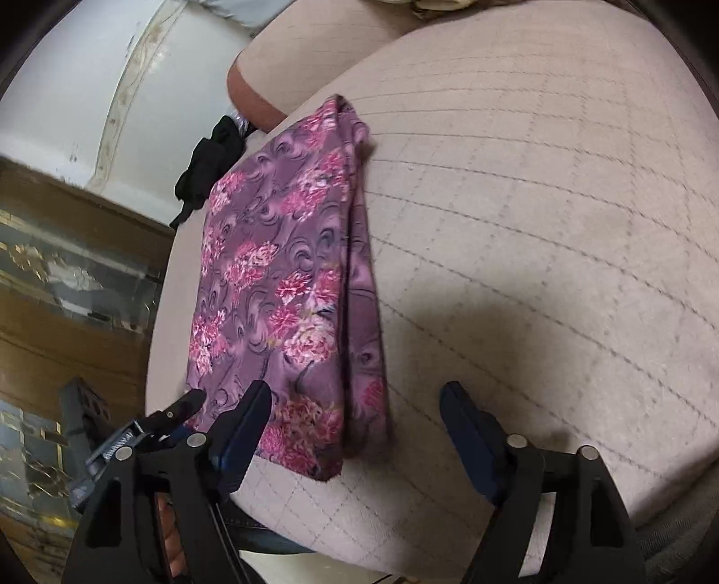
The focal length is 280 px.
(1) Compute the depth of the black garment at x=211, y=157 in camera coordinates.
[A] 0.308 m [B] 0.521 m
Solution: [B] 0.521 m
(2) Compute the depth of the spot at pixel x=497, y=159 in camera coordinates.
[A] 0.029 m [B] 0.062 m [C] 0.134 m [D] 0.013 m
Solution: [C] 0.134 m
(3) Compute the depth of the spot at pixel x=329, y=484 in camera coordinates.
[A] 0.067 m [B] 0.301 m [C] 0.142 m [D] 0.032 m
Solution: [C] 0.142 m
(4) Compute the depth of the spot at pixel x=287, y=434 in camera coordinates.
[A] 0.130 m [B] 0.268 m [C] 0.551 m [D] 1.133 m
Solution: [A] 0.130 m
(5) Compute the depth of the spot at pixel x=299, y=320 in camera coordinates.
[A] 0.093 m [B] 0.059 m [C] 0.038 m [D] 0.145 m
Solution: [D] 0.145 m
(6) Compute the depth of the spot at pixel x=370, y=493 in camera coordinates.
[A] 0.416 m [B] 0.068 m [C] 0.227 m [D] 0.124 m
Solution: [D] 0.124 m
